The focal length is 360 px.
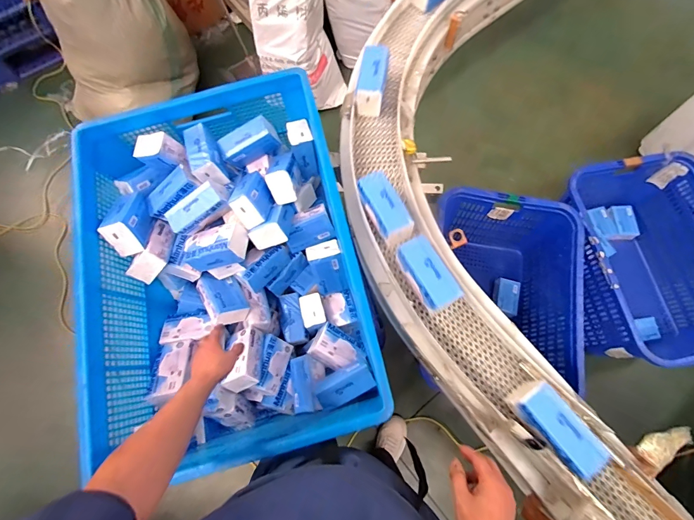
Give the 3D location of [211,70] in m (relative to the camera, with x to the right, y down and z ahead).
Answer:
(-0.781, -1.090, 2.049)

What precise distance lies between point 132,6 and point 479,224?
160.3 centimetres

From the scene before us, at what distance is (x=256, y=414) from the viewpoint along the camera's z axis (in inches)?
40.26

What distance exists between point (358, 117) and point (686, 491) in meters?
1.736

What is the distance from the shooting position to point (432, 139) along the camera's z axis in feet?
5.426

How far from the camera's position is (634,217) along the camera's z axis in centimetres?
149.4

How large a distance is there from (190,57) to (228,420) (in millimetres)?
1611

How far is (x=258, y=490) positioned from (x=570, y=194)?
1307 millimetres

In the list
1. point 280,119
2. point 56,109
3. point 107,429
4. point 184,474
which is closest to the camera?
point 184,474

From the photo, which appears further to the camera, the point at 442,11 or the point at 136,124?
the point at 442,11

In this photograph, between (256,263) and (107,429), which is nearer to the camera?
(107,429)

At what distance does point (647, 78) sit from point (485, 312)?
184.3 centimetres

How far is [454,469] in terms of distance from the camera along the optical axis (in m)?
0.523

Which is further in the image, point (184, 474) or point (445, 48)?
point (445, 48)

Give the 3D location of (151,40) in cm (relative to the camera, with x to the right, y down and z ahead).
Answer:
(-81.2, -91.2, 147.8)

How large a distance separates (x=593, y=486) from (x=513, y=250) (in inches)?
39.93

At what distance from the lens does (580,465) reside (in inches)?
21.79

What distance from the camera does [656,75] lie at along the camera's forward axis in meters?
1.750

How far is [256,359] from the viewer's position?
900 millimetres

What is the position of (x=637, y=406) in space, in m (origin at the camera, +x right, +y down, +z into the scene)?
(1.098, 0.553, 1.345)

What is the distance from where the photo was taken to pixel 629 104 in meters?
1.597

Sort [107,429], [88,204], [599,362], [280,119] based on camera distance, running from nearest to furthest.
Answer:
[107,429] < [88,204] < [280,119] < [599,362]

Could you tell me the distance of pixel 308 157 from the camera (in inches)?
38.68
